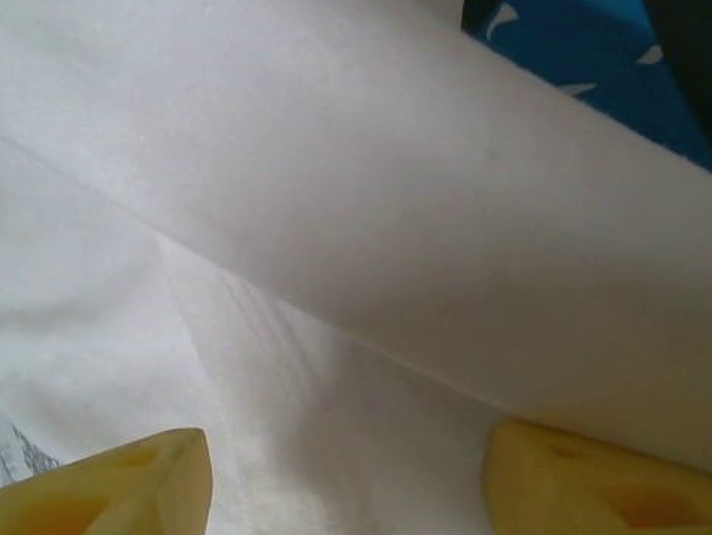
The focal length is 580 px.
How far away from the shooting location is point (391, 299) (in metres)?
0.094

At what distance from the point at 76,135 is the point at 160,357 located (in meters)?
0.052

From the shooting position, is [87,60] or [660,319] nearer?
[660,319]

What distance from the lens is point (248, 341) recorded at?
117 millimetres

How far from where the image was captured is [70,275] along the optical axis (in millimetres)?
145

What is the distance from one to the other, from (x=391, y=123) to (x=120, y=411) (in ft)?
0.337

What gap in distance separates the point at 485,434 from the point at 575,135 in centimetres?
5.2

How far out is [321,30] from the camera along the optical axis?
0.280 feet

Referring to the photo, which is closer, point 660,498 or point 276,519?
point 660,498

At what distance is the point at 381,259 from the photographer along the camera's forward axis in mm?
93

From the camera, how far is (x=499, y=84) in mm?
80

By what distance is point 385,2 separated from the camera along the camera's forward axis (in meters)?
0.083

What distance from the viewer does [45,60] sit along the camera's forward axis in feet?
0.348

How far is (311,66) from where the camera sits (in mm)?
88

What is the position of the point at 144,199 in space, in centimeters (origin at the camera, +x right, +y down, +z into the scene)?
(-4.0, -1.3, 10.9)

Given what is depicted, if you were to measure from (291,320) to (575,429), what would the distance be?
5.4cm

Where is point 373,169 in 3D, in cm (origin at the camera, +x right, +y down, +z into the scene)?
(0.3, -1.5, 9.0)

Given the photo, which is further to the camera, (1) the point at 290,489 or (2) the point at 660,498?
(1) the point at 290,489

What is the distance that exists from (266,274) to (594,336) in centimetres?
5.6

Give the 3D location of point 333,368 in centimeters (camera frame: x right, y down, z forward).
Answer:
(-0.4, 1.9, 11.1)

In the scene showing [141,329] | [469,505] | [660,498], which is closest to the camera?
[660,498]

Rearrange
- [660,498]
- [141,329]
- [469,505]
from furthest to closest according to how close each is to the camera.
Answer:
[141,329] → [469,505] → [660,498]

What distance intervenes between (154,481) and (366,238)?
0.046 m
